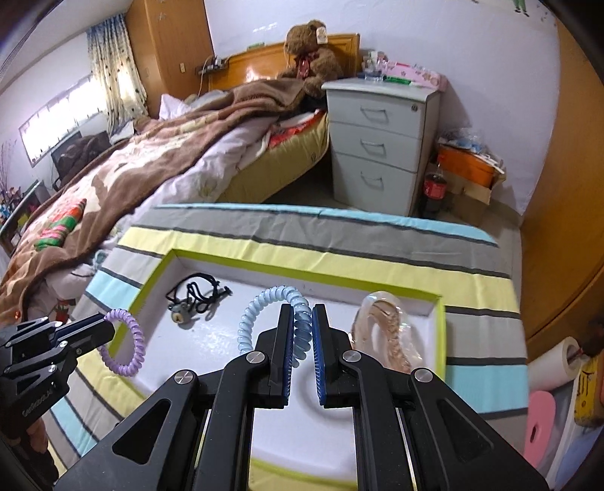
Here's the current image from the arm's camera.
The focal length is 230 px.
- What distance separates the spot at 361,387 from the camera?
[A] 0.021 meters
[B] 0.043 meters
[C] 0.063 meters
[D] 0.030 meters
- C
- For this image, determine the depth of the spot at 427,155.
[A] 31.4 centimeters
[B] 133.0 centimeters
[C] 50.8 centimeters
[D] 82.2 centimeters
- D
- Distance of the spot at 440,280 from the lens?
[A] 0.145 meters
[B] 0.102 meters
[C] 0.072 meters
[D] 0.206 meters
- D
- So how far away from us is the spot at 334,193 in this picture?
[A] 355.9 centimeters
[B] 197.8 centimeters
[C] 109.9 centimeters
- C
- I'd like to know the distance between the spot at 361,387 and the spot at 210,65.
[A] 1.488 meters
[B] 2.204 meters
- B
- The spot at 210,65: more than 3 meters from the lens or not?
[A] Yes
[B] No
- B
